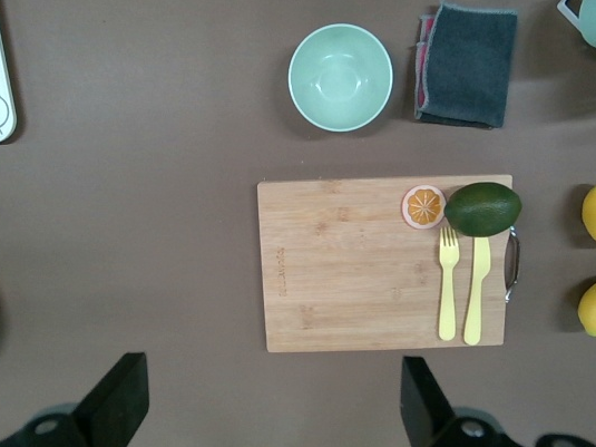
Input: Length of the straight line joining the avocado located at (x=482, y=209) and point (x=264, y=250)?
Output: approx. 27.6cm
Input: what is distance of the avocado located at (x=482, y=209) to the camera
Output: approx. 49.4cm
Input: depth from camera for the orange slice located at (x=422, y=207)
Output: approx. 55.0cm
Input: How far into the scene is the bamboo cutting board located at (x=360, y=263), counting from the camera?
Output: approx. 57.4cm
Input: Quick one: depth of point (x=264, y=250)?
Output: approx. 57.5cm
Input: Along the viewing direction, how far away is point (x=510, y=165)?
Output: approx. 55.2cm
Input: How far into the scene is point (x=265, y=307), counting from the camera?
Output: approx. 59.3cm
